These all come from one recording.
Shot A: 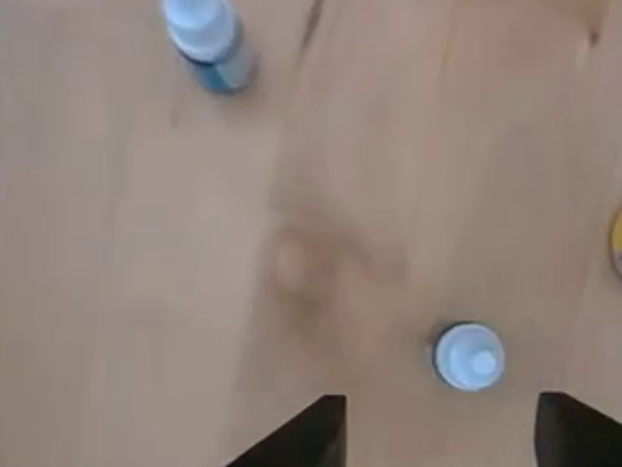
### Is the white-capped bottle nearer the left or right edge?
right

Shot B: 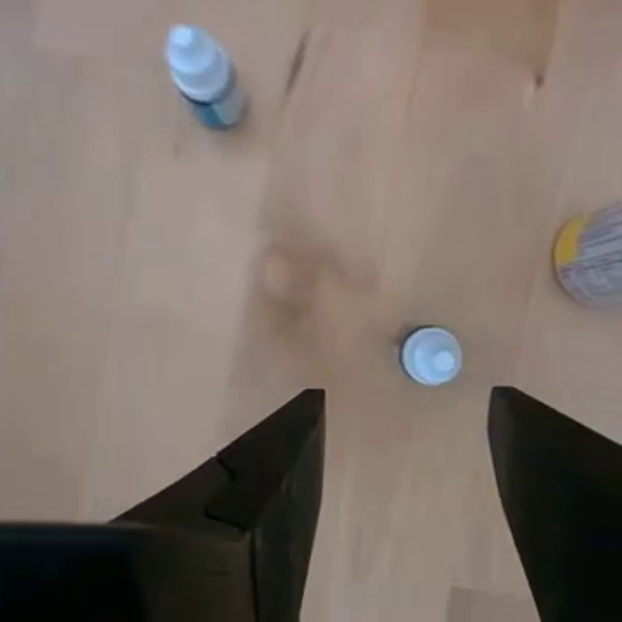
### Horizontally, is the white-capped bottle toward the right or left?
right

